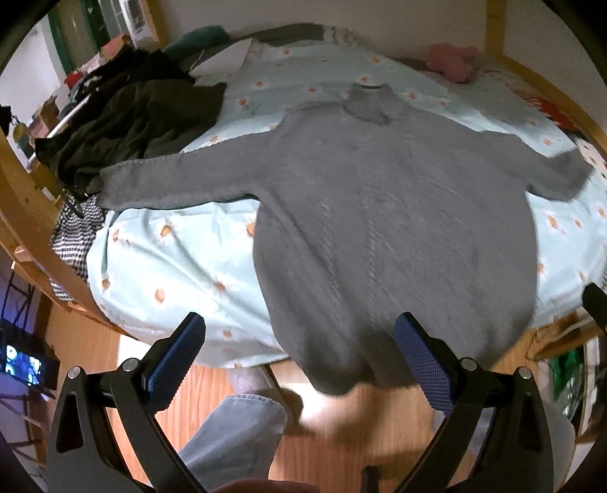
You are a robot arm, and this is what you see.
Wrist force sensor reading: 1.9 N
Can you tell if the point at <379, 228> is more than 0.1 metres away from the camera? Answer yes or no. yes
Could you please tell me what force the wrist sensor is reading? The wrist force sensor is reading 1.9 N.
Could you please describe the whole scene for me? A long-sleeved knitted garment is spread out on a bed covered with a flower-patterned sheet, with a pile of dark clothing to the left. Two black gripper fingers reach in from the bottom of the view. Below the bed there is a wooden-looking floor, and part of a person's leg and foot can be seen.
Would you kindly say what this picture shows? The picture shows a knitted top laid out on a bed, seen from just behind a two-fingered gripper.
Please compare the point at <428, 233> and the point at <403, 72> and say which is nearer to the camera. the point at <428, 233>
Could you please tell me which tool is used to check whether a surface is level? A spirit level
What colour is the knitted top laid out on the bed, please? Dark grey
